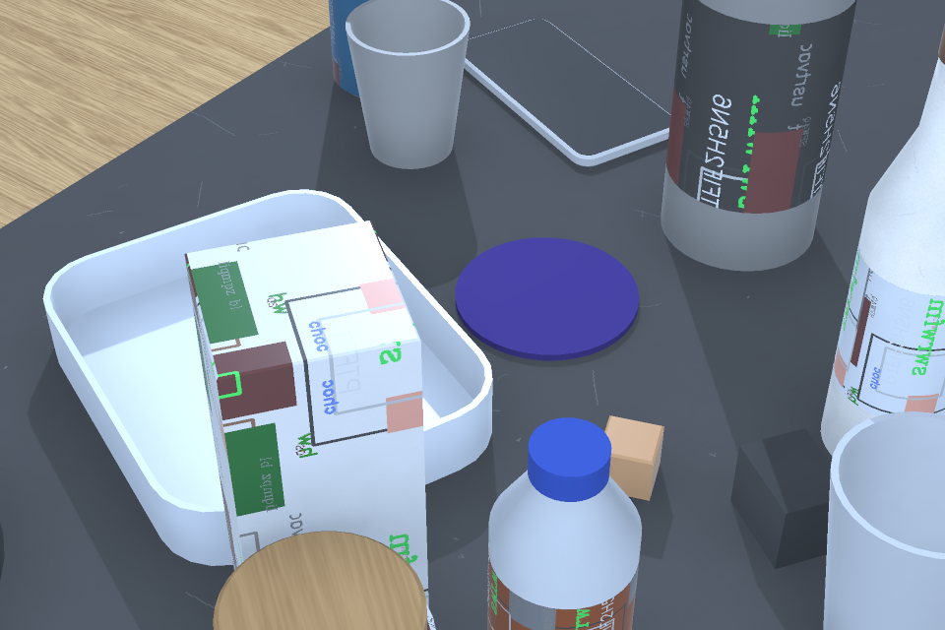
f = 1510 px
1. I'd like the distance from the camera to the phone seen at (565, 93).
Maybe 96.8 cm.
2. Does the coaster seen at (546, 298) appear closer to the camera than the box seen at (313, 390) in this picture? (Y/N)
N
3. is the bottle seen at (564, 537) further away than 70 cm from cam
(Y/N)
N
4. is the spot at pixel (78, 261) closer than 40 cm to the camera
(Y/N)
N
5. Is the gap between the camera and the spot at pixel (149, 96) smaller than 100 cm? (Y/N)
N
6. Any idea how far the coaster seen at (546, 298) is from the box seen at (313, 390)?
It comes to 31.7 cm.
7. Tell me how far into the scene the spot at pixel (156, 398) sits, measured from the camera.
Around 76.0 cm.
